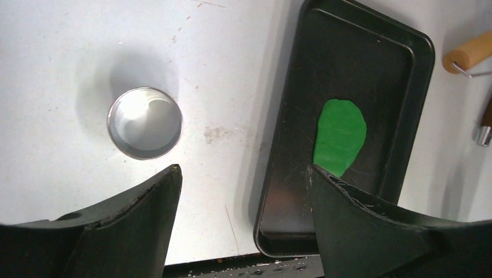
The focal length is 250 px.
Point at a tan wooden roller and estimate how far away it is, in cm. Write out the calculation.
Pixel: (474, 51)
Edge pixels: (465, 43), (476, 64)
Size in the image = √((476 - 465)² + (64 - 43)²) = 24 px
Actual size ≈ 3.7 cm
Distance from the camera = focal length · actual size / size in the image = 250 · 3.7 / 24 = 38.5 cm
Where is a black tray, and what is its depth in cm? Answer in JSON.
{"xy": [362, 57], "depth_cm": 35.7}
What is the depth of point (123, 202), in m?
0.087
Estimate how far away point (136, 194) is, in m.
0.095
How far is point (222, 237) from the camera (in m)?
0.326
